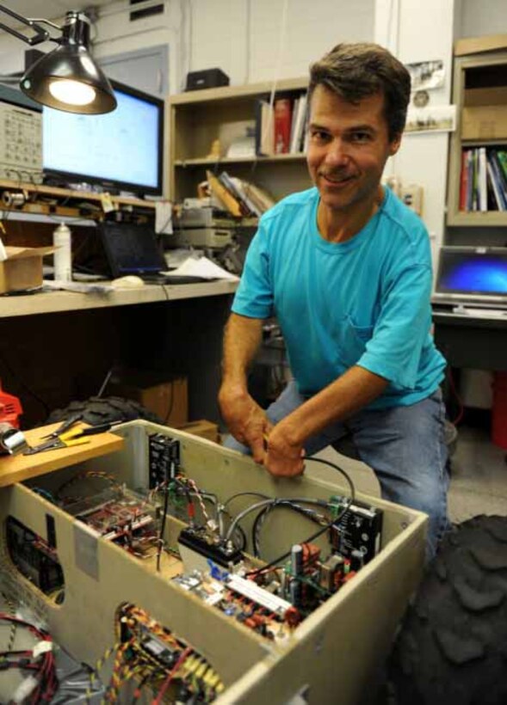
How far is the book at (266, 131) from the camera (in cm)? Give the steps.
Edge pixels: (265, 100), (265, 156)
True size ≈ 33.7 cm
Size in the image = 156 − 100 = 56 px
Focal length ≈ 530 px
Depth = focal length × true size / size in the image = 530 × 33.7 / 56 = 318.9 cm
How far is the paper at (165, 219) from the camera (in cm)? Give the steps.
Edge pixels: (163, 200), (163, 234)
True size ≈ 16.3 cm
Size in the image = 234 − 200 = 34 px
Depth = focal length × true size / size in the image = 530 × 16.3 / 34 = 254.1 cm
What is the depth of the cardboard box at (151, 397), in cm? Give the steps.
Edge pixels: (111, 389), (188, 403)
True size ≈ 36.5 cm
Size in the image = √((188 − 111)² + (403 − 389)²) = 78 px
Depth = focal length × true size / size in the image = 530 × 36.5 / 78 = 248.0 cm
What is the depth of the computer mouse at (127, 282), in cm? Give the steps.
Edge pixels: (111, 282), (144, 281)
True size ≈ 11.2 cm
Size in the image = √((144 − 111)² + (282 − 281)²) = 33 px
Depth = focal length × true size / size in the image = 530 × 11.2 / 33 = 179.9 cm
